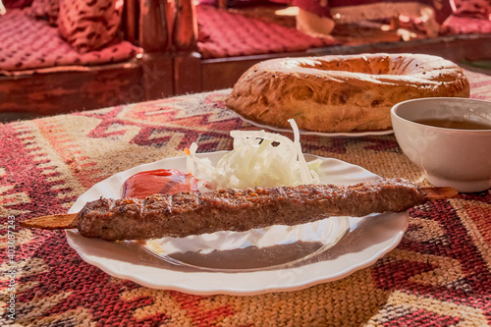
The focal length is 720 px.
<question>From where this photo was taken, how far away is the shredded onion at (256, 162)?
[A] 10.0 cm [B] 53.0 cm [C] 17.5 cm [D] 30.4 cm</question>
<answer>B</answer>
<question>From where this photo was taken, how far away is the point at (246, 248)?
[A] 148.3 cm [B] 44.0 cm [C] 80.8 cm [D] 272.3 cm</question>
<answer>B</answer>
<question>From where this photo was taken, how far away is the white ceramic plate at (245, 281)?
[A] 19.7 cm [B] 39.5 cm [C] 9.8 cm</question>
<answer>B</answer>
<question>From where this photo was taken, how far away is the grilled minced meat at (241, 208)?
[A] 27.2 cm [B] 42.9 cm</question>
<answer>B</answer>
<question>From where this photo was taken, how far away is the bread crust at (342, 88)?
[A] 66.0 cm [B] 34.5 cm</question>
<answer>A</answer>
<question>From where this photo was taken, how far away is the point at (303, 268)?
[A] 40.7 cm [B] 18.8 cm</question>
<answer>A</answer>
